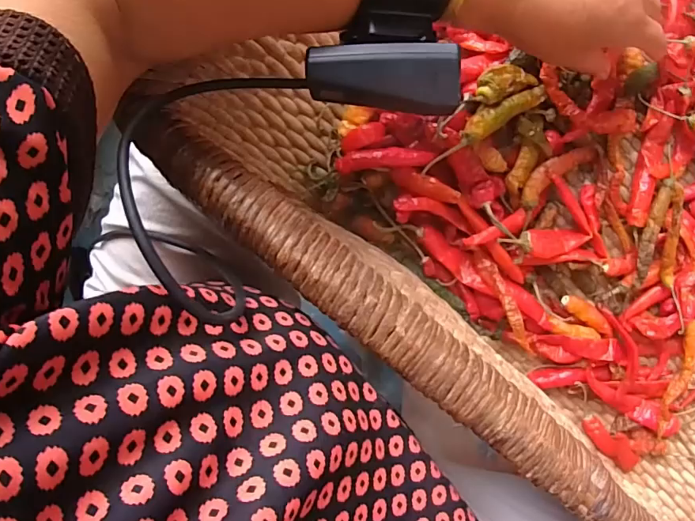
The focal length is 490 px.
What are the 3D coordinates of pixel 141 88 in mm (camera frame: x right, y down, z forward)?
(-113, -90, 232)

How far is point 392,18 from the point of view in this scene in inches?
8.01

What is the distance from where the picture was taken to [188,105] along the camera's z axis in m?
0.276

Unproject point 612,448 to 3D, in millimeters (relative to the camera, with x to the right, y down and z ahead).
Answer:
(190, 140, 300)

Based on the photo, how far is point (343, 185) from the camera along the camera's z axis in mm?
319

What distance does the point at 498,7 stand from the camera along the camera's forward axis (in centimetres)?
19.7

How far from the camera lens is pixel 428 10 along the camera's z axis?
7.80 inches

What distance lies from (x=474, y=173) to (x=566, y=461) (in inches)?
7.08

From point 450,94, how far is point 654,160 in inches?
7.23

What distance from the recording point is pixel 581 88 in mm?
297

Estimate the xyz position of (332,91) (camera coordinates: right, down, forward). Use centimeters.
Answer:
(-0.9, -7.8, 21.7)

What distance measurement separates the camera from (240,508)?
0.452 feet

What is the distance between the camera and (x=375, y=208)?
32.7 centimetres

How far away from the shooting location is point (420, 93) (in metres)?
0.208
